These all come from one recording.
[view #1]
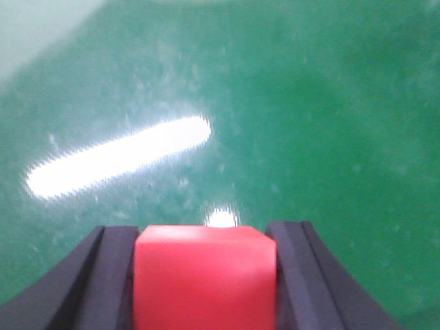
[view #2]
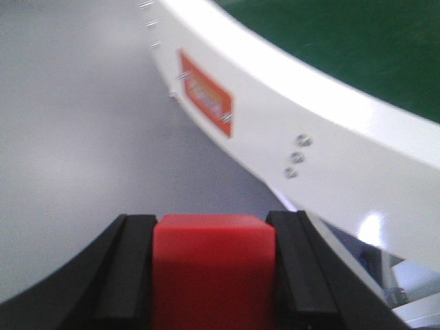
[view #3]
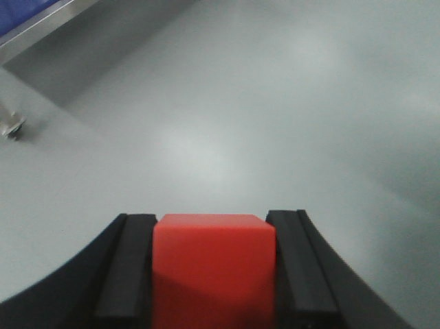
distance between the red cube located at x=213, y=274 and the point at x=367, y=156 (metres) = 1.316
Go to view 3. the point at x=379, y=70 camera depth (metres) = 1.517
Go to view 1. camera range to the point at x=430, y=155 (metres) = 0.398
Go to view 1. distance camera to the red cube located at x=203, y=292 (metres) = 0.096
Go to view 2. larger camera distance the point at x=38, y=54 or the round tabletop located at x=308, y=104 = point at x=38, y=54
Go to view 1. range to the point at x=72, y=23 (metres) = 0.489
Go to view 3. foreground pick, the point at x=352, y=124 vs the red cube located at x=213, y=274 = red cube located at x=213, y=274
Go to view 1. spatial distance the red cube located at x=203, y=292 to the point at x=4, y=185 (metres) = 0.341
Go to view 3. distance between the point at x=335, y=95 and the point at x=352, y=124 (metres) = 0.156
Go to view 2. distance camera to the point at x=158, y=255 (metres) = 0.100
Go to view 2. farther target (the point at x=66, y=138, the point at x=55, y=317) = point at x=66, y=138
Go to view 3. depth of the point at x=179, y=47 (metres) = 1.578
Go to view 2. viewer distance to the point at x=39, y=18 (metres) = 1.765
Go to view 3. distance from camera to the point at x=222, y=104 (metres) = 1.396
